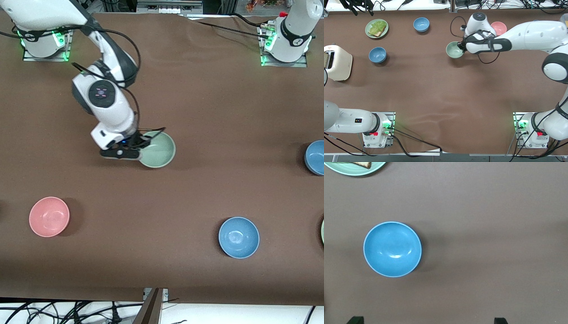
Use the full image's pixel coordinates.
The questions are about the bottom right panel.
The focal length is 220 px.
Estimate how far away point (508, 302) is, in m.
0.61
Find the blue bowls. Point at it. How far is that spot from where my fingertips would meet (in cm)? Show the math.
Where the fingertips would meet: pixel (430, 322), depth ≈ 16.4 cm
Blue bowls: pixel (392, 249), depth ≈ 55.0 cm
Ahead = object depth - fingertip depth = 55.0 - 16.4 = 38.6 cm
Right of the fingertips ≈ -11.8 cm
Down from the fingertips ≈ -3.7 cm
Straight-line distance = sqrt(ahead^2 + right^2 + down^2) = sqrt(38.6^2 + (-11.8)^2 + (-3.7)^2) = 40.5 cm
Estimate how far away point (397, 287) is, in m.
0.59
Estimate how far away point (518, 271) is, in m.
0.59
